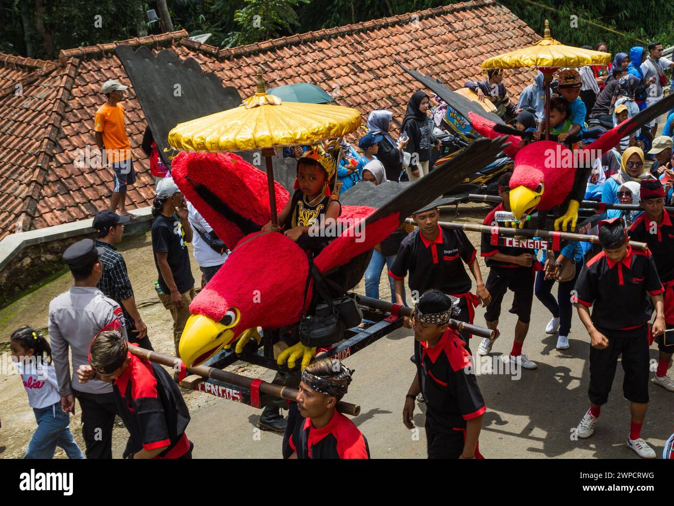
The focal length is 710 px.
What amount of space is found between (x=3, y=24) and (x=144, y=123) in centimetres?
928

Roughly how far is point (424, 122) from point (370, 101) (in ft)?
7.95

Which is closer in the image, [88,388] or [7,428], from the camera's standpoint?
[88,388]

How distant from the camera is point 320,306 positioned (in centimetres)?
421

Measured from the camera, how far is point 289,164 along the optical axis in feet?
19.2

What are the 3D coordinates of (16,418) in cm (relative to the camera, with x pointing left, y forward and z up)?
(298, 658, -154)

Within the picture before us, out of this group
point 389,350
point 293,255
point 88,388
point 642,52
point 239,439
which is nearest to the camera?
point 293,255

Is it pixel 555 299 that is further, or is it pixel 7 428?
pixel 555 299

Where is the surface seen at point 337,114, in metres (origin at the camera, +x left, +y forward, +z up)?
(0.00, 3.85, 0.76)

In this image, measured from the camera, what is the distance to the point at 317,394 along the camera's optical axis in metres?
3.65

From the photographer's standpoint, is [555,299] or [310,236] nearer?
[310,236]

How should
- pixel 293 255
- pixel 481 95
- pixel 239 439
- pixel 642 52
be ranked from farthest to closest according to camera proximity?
pixel 642 52
pixel 481 95
pixel 239 439
pixel 293 255

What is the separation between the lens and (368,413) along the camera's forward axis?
6.31m

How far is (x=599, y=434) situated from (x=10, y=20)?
17.8 metres

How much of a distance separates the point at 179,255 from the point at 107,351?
8.86ft

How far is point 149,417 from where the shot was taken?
420 cm

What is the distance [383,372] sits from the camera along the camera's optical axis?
697 centimetres

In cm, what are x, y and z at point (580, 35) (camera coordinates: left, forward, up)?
(-618, 1794, 551)

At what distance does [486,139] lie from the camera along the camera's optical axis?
3.51m

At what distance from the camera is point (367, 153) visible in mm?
8735

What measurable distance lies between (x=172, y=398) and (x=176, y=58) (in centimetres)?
331

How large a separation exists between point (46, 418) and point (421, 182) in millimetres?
3594

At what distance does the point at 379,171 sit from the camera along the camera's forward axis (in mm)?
8016
